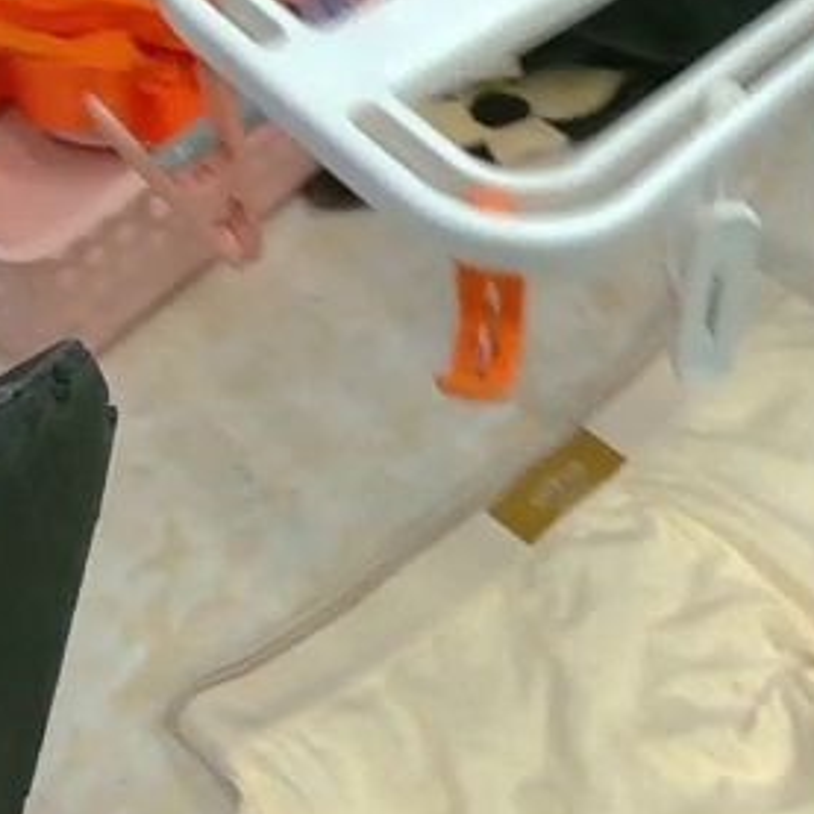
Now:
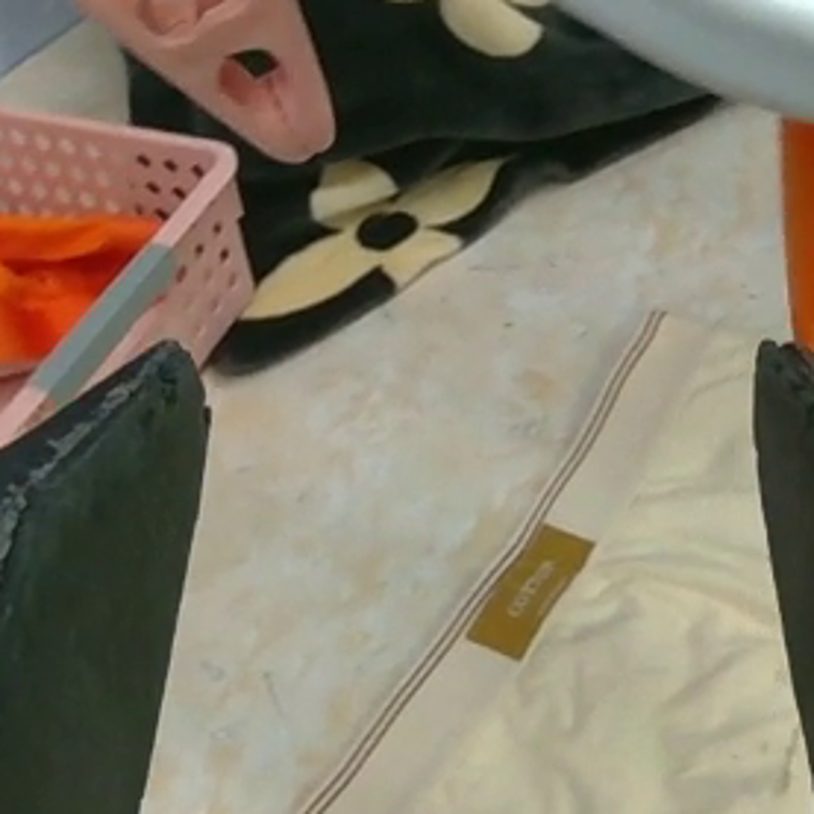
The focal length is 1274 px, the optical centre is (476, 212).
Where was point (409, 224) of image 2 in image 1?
[523, 110]
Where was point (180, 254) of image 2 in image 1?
hidden
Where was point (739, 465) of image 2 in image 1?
[788, 429]
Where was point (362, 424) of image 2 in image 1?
[434, 287]
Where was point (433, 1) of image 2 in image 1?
out of view
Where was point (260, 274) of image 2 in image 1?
hidden
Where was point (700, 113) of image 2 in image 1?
out of view
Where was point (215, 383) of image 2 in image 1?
[304, 209]
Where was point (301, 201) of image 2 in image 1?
hidden
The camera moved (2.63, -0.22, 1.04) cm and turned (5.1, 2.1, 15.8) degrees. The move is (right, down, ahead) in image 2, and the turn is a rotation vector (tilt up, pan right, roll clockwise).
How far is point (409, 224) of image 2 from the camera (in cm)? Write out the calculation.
Match in image 1: (523, 110)
Lens distortion: small
With the camera's turn undone = (523, 110) rotated by (-5.1, -2.1, -15.8) degrees = (463, 220)
Disparity in x = 463 - 409 = 54 px
Pixels from centre = 463 - 476 = -13 px
Depth = (focal length × move right - pixels from centre × move ahead) / disparity = (1274 × 2.63 - (-13) × 1.04) / 54 = (3350.62 - (-13.52)) / 54 = 3364.14 / 54 = 62.3 cm
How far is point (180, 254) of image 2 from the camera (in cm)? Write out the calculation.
Match in image 1: hidden, so can't triangulate
Depth ≈ 51.3 cm
